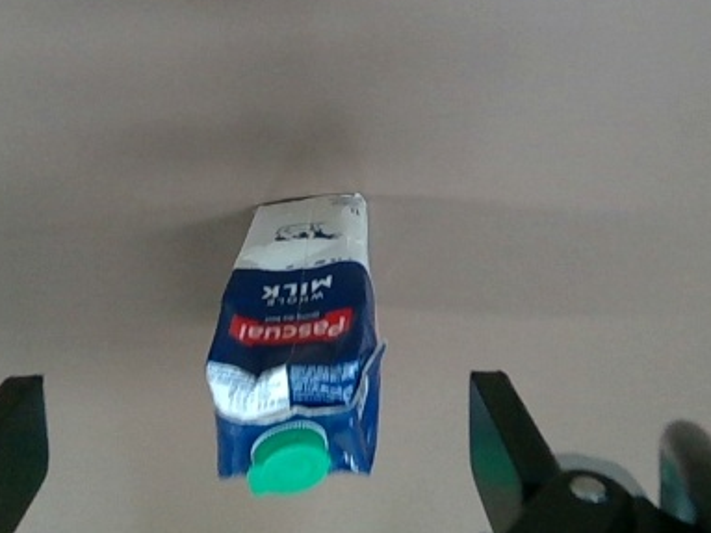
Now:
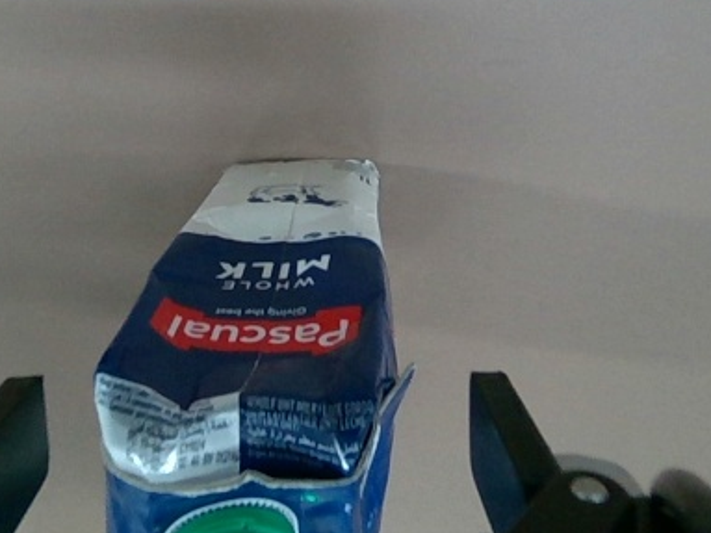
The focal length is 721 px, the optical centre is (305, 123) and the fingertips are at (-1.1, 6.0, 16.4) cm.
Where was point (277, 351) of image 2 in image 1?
[304, 341]
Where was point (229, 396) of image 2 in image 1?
[280, 367]
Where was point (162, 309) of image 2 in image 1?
[234, 321]
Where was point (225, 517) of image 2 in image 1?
[285, 433]
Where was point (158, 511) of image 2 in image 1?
[248, 434]
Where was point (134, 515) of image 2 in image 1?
[235, 438]
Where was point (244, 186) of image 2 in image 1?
[270, 227]
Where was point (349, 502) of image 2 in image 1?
[352, 420]
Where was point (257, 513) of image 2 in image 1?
[302, 430]
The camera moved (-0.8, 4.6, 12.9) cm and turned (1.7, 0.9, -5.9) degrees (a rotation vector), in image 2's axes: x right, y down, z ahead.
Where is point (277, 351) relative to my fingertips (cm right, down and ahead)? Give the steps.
Match in image 1: (304, 341)
Lens distortion: small, but there's too little parallax to triangulate reliably
Depth by eye ≈ 17.5 cm
Right of the camera = (x − centre x) × depth / focal length = (277 − 305) × 17.5 / 721 = -0.7 cm
Down from the camera = (y − centre y) × depth / focal length = (351 − 123) × 17.5 / 721 = 5.5 cm
From the fingertips = (right, down, depth) − fingertips = (-0.7, 5.5, 17.5) − (-1.1, 6.0, 16.4) = (0.4, -0.5, 1.1) cm
If I closed now, would that point be between the fingertips? maybe
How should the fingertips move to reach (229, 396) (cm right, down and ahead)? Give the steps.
Match in image 1: (280, 367)
Lens distortion: small, but there's too little parallax to triangulate reliably
Depth by eye ≈ 15.9 cm
Right of the camera = (x − centre x) × depth / focal length = (229 − 305) × 15.9 / 721 = -1.7 cm
Down from the camera = (y − centre y) × depth / focal length = (396 − 123) × 15.9 / 721 = 6.0 cm
From the fingertips = (right, down, depth) − fingertips = (-1.7, 6.0, 15.9) − (-1.1, 6.0, 16.4) = (-0.6, 0.0, -0.5) cm
If I closed now, would that point be between the fingertips? yes
